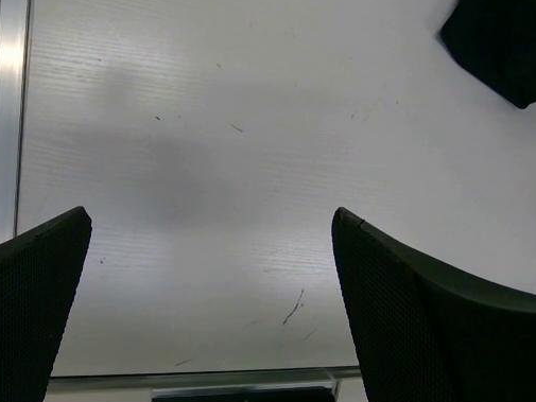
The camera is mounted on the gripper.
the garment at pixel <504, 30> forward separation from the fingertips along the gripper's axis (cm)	28.7
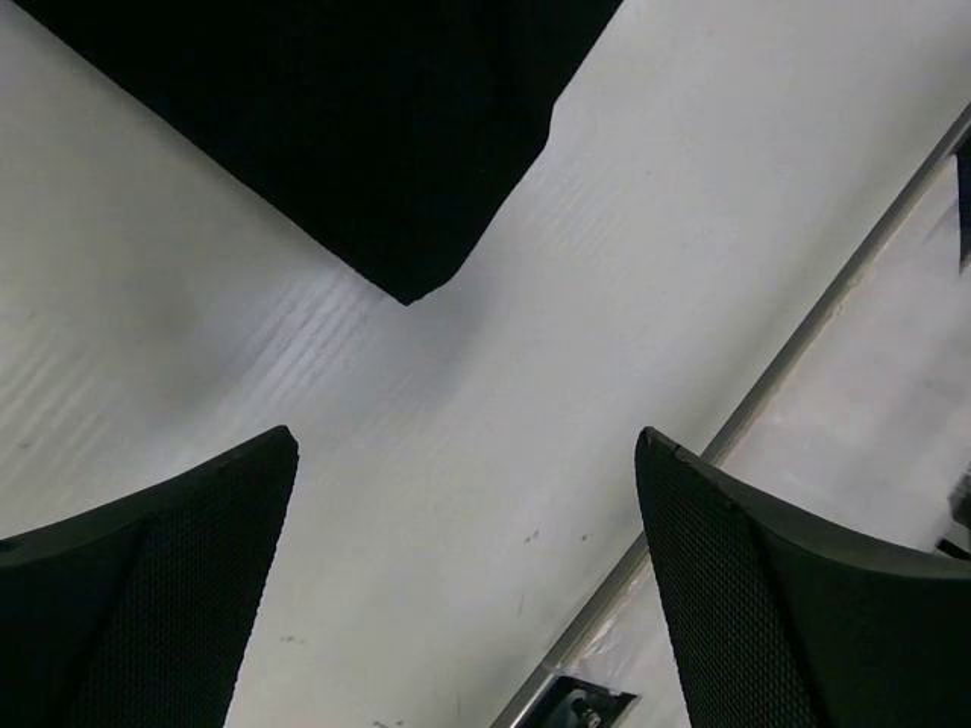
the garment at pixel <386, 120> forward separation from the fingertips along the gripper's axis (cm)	8.8
